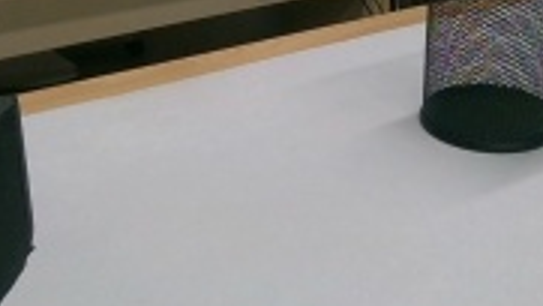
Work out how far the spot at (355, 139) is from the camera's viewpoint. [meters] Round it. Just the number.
0.40
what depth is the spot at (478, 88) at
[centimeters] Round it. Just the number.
36
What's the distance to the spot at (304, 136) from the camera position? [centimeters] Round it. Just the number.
40
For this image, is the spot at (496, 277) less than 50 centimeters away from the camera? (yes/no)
Yes
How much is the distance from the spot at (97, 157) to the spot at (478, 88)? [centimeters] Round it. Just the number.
23
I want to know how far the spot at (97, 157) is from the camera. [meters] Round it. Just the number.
0.39
